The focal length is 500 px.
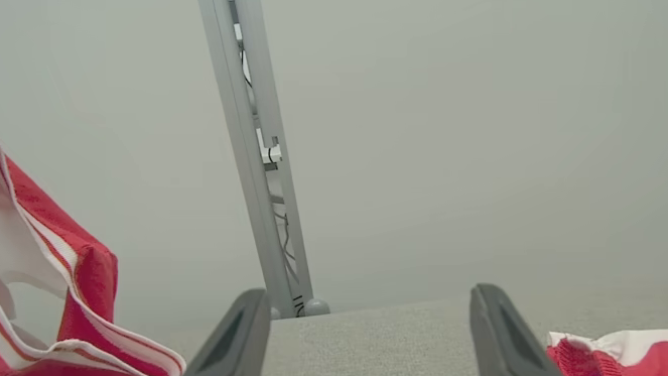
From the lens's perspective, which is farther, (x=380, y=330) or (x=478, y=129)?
(x=478, y=129)

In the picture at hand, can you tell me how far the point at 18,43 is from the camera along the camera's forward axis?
0.675 m

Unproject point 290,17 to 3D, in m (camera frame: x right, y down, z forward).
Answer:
(-0.053, -0.210, 0.663)

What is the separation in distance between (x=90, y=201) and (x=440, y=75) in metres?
0.512

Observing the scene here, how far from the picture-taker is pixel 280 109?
0.693m

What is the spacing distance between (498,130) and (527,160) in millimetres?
62

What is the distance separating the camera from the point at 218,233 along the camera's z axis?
735mm

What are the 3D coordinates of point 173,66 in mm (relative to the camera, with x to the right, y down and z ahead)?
(-205, -154, 680)

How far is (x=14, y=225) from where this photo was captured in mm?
244

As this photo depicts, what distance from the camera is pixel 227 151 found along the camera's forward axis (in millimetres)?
706

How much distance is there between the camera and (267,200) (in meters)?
0.728

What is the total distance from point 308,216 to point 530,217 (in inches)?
12.72

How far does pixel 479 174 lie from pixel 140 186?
0.474 metres

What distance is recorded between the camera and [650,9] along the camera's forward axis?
636 mm

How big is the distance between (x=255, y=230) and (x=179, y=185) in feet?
0.394

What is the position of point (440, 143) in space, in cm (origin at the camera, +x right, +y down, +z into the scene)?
(14.7, -5.9, 69.0)

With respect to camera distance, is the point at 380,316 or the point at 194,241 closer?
the point at 380,316

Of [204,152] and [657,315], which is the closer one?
[657,315]

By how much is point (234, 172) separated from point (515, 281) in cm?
44.8

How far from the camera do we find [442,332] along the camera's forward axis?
399 mm

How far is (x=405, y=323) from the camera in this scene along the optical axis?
429mm
